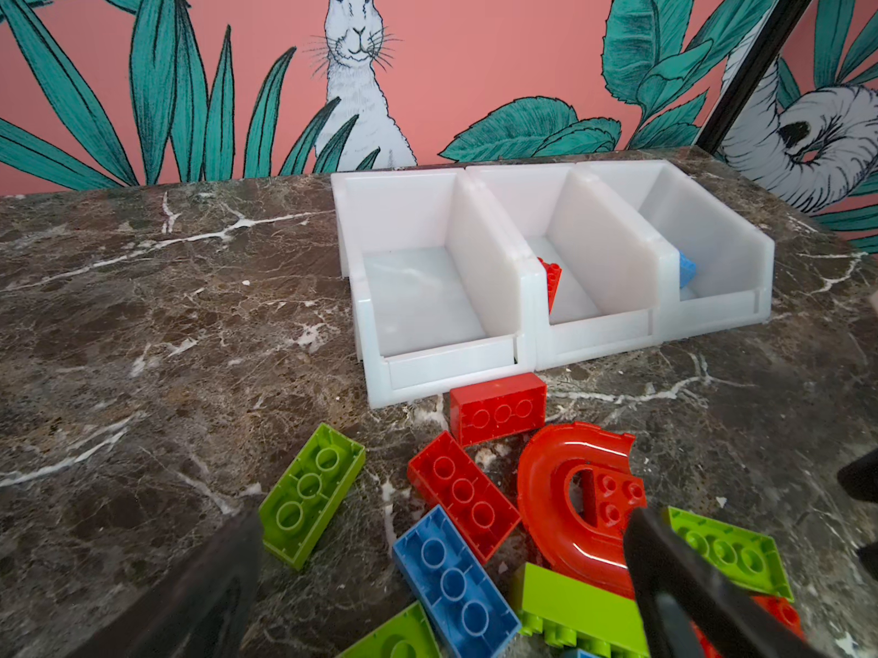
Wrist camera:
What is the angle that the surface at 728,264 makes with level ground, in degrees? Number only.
88
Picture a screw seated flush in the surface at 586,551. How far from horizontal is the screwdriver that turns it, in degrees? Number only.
83
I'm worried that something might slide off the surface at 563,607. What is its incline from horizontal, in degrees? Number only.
2
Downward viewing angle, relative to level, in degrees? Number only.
49
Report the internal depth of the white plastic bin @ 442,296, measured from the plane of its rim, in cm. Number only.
8
